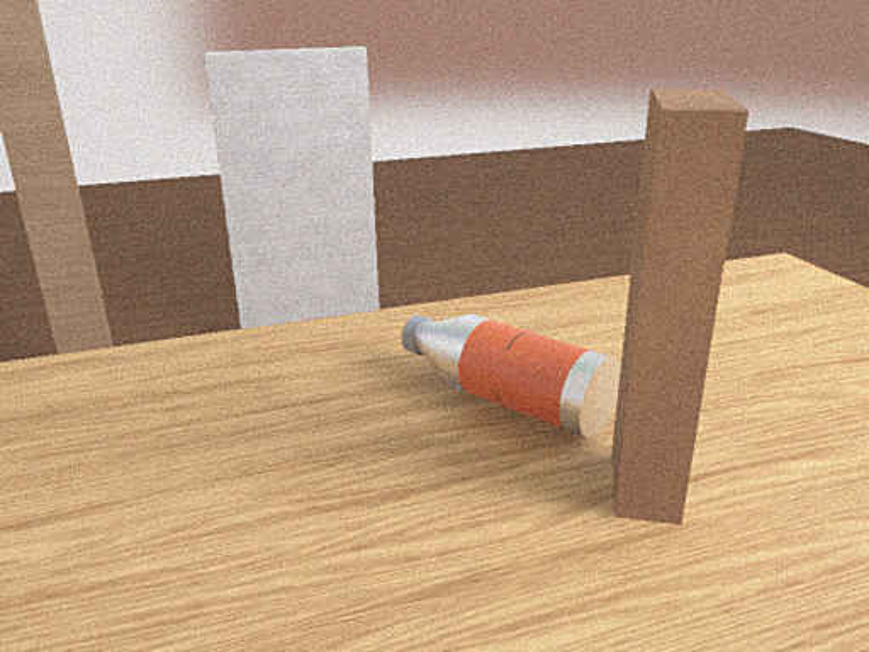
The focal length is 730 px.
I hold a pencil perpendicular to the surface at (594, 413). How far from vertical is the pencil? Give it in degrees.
approx. 90°
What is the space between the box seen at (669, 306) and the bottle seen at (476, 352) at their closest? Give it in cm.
approx. 1.8 centimetres
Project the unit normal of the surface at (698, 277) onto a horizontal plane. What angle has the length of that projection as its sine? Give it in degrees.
approx. 90°
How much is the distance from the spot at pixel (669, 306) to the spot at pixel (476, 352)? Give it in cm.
approx. 17.9 centimetres
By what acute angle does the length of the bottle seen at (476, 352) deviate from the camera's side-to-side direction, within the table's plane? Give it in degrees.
approx. 39°
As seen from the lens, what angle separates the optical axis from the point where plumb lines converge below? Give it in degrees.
approx. 65°
